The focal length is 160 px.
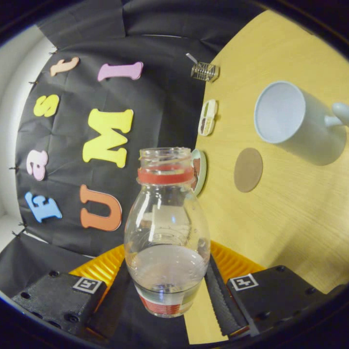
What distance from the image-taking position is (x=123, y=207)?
83.0 centimetres

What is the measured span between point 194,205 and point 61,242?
1.204 metres

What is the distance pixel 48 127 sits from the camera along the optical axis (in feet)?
2.288

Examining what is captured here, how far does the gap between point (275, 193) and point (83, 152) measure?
878 millimetres

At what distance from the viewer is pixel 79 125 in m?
0.729

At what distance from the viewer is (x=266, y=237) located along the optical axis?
7.85 inches

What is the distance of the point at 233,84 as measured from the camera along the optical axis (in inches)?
14.28

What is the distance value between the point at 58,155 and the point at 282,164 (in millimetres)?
1029

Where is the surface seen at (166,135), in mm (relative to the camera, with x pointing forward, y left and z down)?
(776, 42, -226)

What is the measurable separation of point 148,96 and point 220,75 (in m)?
0.418

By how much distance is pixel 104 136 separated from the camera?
752 mm

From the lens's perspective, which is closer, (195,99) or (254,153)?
(254,153)

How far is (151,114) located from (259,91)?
611 mm

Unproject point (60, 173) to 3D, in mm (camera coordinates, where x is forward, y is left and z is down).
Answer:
(762, 686, -11)

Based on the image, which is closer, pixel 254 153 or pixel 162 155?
pixel 162 155

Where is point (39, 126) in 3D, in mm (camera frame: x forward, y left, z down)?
(684, 891, -374)

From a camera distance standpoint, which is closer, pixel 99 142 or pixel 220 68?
pixel 220 68

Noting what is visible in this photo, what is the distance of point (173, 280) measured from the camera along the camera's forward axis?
82mm

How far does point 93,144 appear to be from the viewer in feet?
2.473

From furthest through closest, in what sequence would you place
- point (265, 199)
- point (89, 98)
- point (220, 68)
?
1. point (89, 98)
2. point (220, 68)
3. point (265, 199)

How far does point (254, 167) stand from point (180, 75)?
2.592 feet

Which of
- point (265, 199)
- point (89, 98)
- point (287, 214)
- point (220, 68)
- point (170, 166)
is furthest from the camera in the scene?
point (89, 98)

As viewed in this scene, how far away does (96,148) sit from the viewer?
76.0 cm
